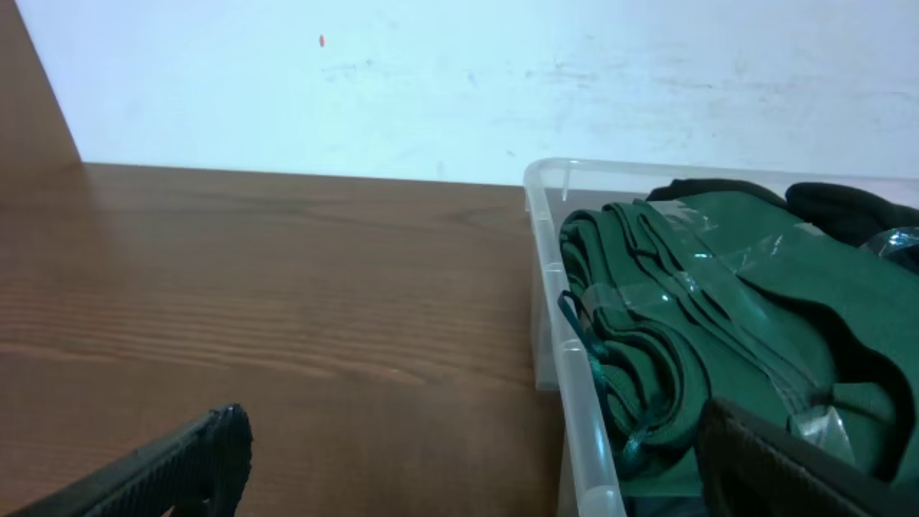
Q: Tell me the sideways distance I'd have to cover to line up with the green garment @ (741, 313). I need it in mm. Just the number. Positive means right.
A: +106
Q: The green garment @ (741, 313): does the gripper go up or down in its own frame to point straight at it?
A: down
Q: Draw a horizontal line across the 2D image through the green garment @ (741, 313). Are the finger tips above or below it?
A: below
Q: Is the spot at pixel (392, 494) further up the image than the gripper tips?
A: no
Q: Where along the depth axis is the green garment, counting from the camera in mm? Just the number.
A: 174
